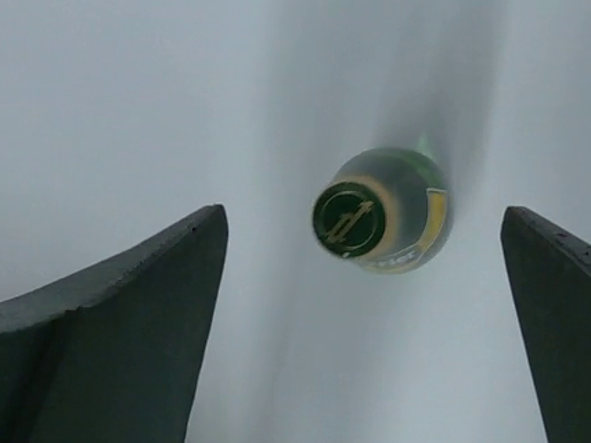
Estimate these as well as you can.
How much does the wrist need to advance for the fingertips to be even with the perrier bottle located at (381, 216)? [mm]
Along the gripper's pointing direction, the perrier bottle located at (381, 216) lies ahead of the fingertips by 14mm.
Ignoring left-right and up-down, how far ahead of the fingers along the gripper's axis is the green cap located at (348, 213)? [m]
To be level with the green cap located at (348, 213), the gripper must still advance 0.015m.
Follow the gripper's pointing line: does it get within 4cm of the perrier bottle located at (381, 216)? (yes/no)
yes
